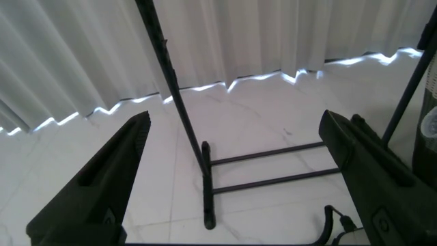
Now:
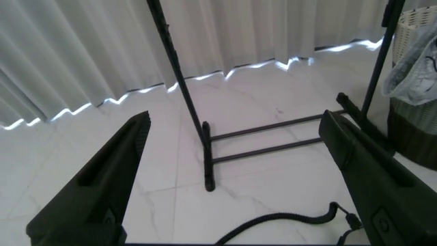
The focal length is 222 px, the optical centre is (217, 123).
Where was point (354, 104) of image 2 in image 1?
[372, 129]
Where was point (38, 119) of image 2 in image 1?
[19, 129]
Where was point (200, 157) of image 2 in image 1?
[199, 185]
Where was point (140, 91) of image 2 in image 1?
[134, 100]
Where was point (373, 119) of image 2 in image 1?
[394, 148]
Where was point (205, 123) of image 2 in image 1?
[204, 143]
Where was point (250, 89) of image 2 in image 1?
[255, 104]
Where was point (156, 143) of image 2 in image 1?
[150, 164]
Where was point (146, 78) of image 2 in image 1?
[140, 87]
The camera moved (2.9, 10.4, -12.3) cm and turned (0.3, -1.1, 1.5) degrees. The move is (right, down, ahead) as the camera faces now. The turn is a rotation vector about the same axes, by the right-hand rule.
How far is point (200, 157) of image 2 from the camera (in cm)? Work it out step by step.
In image 1: (199, 185)
Lens distortion: small
Without the rotation = (199, 185) rotated by (-0.3, 1.1, -1.5) degrees = (205, 187)
Disparity in y = 187 - 157 = 30 px
Pixels from centre = 187 - 123 = 64 px
Depth = (focal length * move down - pixels from centre * move ahead) / disparity = (222 * 10.4 - 64 * (-12.3)) / 30 = (2308.8 - (-787.2)) / 30 = 3096 / 30 = 103.2 cm
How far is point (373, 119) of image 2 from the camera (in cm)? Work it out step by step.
In image 1: (394, 148)
Lens distortion: small
Without the rotation = (394, 148) rotated by (-0.3, 1.1, -1.5) degrees = (402, 145)
Disparity in x = 402 - 373 = 29 px
Pixels from centre = 402 - 217 = 185 px
Depth = (focal length * move right - pixels from centre * move ahead) / disparity = (222 * 2.9 - 185 * (-12.3)) / 29 = (643.8 - (-2275.5)) / 29 = 2919.3 / 29 = 100.7 cm
